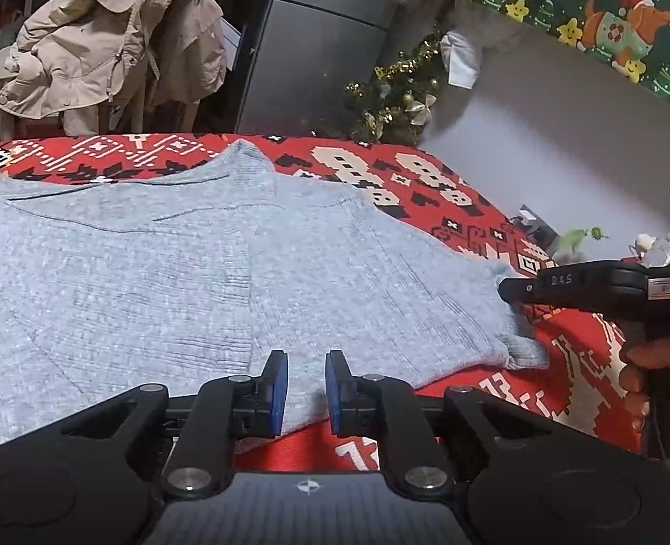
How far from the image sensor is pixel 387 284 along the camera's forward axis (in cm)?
27.9

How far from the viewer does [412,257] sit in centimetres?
32.3

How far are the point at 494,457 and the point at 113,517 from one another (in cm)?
6.3

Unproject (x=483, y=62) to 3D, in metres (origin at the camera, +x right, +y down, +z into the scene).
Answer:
(0.505, -0.693, 1.146)

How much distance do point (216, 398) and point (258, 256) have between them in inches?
6.80

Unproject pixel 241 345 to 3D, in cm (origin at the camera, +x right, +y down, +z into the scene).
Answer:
(-4.8, 3.8, 20.2)

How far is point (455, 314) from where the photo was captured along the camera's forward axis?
0.904 feet

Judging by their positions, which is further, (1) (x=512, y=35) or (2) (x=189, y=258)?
(1) (x=512, y=35)

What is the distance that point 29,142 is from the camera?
0.284 metres

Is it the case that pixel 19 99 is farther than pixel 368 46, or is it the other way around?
pixel 368 46

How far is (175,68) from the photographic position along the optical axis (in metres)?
0.837

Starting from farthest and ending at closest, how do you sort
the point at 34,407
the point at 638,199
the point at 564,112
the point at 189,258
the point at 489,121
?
the point at 489,121 > the point at 564,112 > the point at 638,199 > the point at 189,258 > the point at 34,407

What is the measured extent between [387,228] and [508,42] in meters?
1.089

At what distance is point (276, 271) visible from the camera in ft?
0.829

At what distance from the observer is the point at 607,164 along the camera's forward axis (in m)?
0.882

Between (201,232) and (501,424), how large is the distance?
8.69 inches

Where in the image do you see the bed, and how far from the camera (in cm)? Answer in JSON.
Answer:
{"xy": [419, 171], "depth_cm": 50.7}

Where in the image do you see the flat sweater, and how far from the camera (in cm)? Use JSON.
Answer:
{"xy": [148, 279], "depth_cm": 20.9}

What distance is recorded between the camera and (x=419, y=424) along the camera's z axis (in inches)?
3.11
